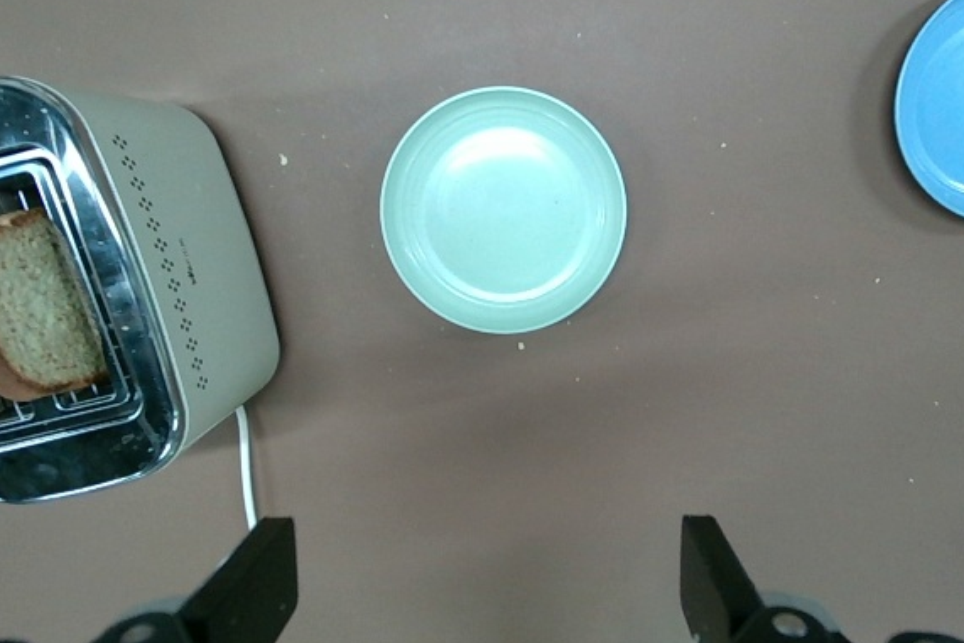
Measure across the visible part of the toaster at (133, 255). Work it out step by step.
True size ≈ 24.8 cm
Edges: (133, 100), (133, 480)
Size in pixels = 480 − 100 = 380 px
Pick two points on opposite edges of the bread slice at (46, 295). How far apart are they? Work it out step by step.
True size ≈ 10.5 cm
Edges: (46, 215), (46, 395)
Size in pixels = 395 − 215 = 180 px
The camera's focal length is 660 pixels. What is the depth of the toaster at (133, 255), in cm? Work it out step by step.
Depth = focal length × true size ÷ size in pixels = 660 × 24.8 ÷ 380 = 43.1 cm
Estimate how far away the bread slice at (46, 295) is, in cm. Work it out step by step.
Depth = focal length × true size ÷ size in pixels = 660 × 10.5 ÷ 180 = 38.5 cm
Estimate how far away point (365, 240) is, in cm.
55.3
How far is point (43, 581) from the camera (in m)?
0.606
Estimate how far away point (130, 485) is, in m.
0.589
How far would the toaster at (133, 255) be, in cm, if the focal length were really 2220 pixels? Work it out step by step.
Depth = focal length × true size ÷ size in pixels = 2220 × 24.8 ÷ 380 = 144.9 cm
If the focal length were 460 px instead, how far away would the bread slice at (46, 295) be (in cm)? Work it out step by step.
Depth = focal length × true size ÷ size in pixels = 460 × 10.5 ÷ 180 = 26.8 cm
